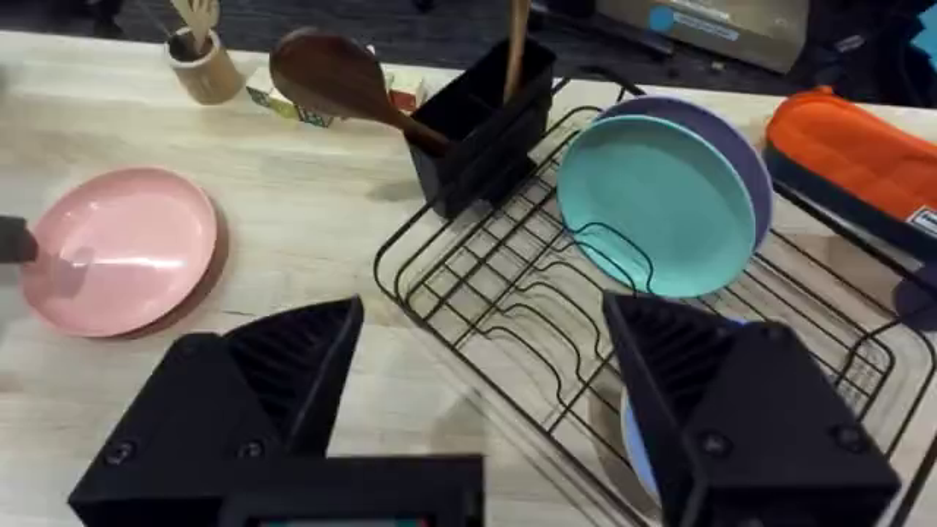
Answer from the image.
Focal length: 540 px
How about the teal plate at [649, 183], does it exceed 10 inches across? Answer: No
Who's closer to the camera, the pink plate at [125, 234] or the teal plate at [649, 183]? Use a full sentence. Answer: In this photo, of the pink plate at [125, 234] and the teal plate at [649, 183], the one closer to the camera is the teal plate.
